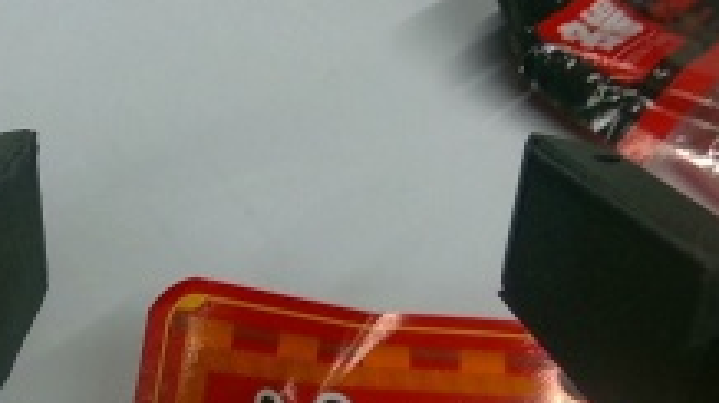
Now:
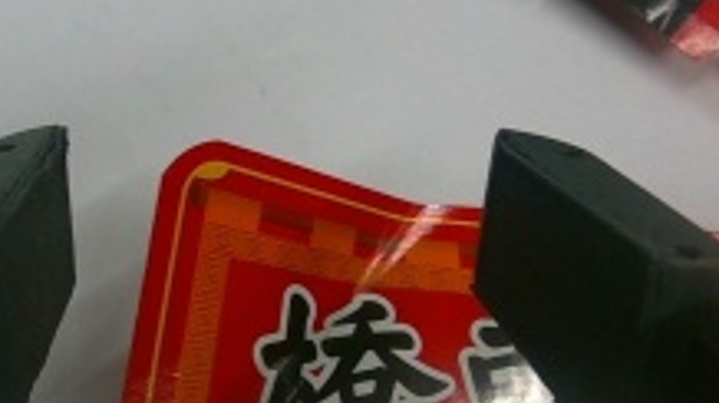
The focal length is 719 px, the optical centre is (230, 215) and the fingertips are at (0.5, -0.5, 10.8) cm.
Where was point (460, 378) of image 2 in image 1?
out of view
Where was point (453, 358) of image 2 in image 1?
out of view
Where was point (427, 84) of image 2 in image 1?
[394, 199]
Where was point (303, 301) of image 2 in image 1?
[272, 402]
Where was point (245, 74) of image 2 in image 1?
[232, 197]
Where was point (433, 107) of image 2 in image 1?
[399, 220]
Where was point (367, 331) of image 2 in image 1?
out of view
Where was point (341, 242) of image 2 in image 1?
[305, 351]
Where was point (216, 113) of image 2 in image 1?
[201, 230]
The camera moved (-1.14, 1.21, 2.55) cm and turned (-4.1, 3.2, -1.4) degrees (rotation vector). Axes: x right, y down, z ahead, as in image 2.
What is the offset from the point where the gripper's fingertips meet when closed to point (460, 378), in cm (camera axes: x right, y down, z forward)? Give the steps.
Match in image 1: out of view, so can't triangulate
Depth by eye: about 11.4 cm
Right of the camera = (x - centre x) * depth / focal length = (460 - 230) * 11.4 / 719 = 3.6 cm
Down from the camera = (y - centre y) * depth / focal length = (378 - 215) * 11.4 / 719 = 2.6 cm
From the fingertips = (right, down, depth) - fingertips = (3.6, 2.6, 11.4) - (0.5, -0.5, 10.8) = (3.1, 3.1, 0.6) cm
Between the fingers? no
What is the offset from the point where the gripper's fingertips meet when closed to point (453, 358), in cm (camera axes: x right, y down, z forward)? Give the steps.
Match in image 1: out of view, so can't triangulate
Depth by eye: about 11.5 cm
Right of the camera = (x - centre x) * depth / focal length = (453 - 230) * 11.5 / 719 = 3.6 cm
Down from the camera = (y - centre y) * depth / focal length = (358 - 215) * 11.5 / 719 = 2.3 cm
From the fingertips = (right, down, depth) - fingertips = (3.6, 2.3, 11.5) - (0.5, -0.5, 10.8) = (3.1, 2.8, 0.7) cm
Between the fingers? no
